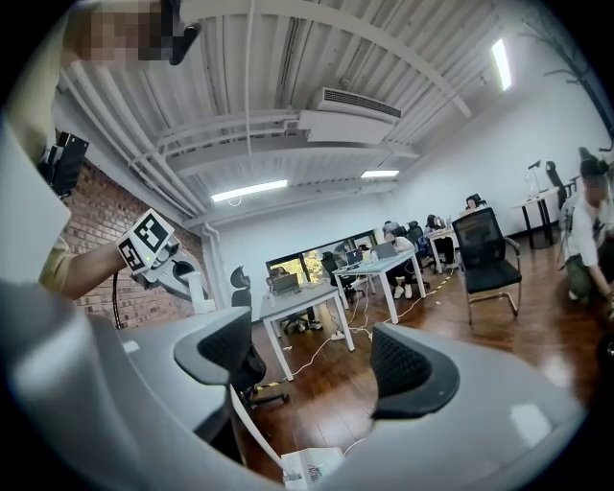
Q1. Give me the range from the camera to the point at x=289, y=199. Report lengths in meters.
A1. 2.977 meters

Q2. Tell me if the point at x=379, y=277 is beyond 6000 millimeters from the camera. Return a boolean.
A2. false

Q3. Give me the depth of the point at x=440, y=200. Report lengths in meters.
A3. 2.799 meters

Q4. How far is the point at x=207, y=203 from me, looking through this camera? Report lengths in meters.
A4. 2.733 meters

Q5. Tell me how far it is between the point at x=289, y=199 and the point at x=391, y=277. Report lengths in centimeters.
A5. 246.0 centimeters

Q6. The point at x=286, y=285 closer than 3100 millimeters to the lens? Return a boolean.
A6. true

